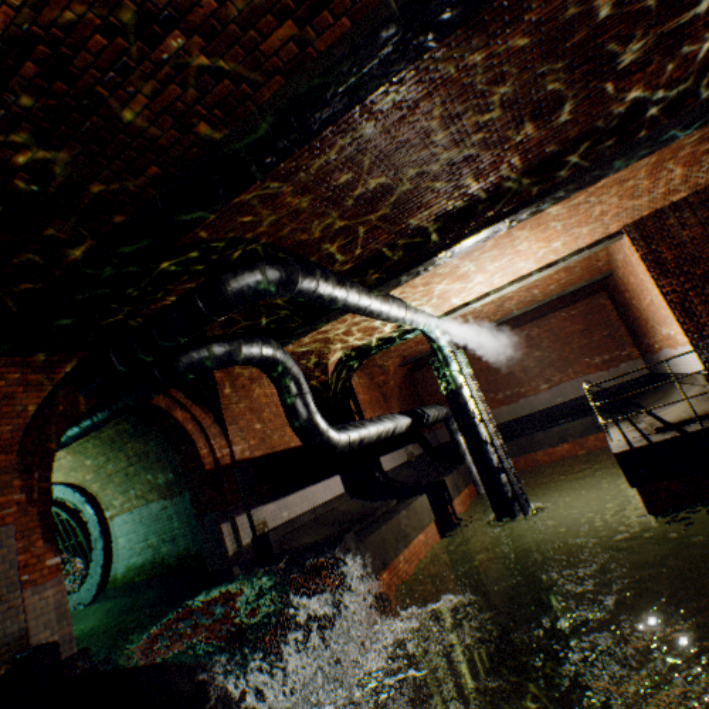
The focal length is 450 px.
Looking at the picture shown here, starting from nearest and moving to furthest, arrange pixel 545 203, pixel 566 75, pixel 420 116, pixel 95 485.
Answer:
pixel 420 116 < pixel 566 75 < pixel 545 203 < pixel 95 485

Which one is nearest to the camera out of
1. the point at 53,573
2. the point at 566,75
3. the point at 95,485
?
the point at 566,75

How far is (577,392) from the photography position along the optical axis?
810 inches

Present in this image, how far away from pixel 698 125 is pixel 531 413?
15.9 meters

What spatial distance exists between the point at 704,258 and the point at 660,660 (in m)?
8.97

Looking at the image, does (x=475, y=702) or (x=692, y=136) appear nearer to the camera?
(x=692, y=136)

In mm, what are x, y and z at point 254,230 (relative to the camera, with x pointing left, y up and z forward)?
(1321, 1631, 5811)

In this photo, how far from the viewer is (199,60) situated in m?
3.14

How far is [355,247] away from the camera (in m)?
7.43

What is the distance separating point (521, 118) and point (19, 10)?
5324mm

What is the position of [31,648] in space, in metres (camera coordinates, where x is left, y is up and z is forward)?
(4.00, -3.64, 5.44)

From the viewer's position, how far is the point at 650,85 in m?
5.99

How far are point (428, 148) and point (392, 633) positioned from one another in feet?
27.6

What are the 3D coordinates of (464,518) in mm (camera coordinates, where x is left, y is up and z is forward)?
(-3401, -5129, 14764)

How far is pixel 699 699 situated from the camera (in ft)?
30.2

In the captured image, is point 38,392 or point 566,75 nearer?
point 566,75

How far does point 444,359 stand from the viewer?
12738 millimetres

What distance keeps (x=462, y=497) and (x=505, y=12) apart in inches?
555

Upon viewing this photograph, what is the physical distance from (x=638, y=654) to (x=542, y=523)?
7.32 metres

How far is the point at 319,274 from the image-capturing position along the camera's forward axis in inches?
273

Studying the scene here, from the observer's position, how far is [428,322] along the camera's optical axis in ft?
40.5

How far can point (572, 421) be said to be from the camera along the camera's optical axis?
1854cm

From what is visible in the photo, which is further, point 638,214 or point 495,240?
point 638,214
